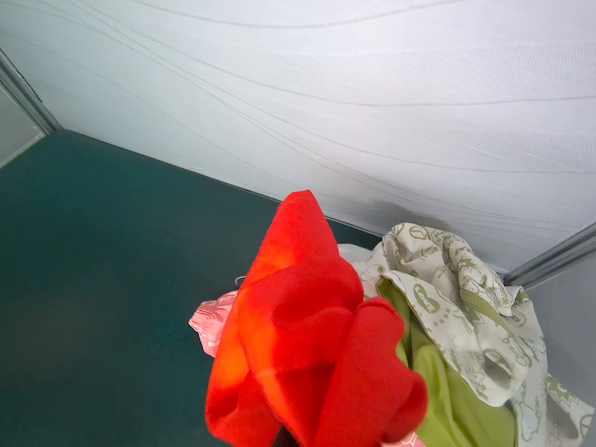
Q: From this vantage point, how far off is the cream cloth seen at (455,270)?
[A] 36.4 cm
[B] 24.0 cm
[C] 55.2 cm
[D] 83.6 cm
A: A
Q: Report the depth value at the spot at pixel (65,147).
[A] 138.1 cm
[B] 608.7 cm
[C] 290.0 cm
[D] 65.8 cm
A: D
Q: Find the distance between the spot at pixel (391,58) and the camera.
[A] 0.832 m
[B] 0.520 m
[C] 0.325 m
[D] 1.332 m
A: C
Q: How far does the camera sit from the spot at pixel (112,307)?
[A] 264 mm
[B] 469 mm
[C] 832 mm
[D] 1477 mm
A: B
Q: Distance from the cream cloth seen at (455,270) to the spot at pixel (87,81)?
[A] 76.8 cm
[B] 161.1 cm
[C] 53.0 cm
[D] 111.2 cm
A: A
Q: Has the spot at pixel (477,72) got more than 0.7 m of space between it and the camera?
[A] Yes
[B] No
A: B
